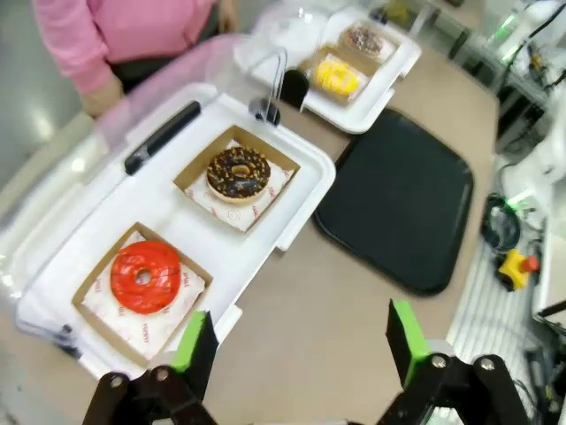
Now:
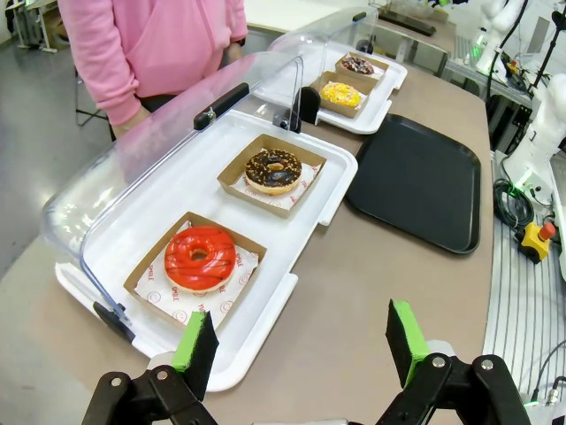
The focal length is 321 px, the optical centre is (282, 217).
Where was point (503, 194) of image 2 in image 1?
[494, 209]
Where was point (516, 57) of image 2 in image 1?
[544, 47]
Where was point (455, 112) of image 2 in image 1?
[463, 112]
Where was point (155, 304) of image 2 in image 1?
[102, 318]
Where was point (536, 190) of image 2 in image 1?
[530, 211]
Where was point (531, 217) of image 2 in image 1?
[516, 239]
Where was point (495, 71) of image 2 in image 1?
[517, 59]
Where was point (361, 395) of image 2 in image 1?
out of view
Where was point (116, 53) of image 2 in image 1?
[80, 15]
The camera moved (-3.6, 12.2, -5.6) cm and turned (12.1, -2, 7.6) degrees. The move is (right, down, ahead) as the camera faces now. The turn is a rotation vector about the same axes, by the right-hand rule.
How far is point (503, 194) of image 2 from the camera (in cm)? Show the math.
In image 1: (494, 209)
Lens distortion: too large to triangulate
Depth by eye ≈ 79.3 cm
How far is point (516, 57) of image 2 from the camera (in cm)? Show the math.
In image 1: (544, 47)
Lens distortion: too large to triangulate
Depth by eye ≈ 177.3 cm
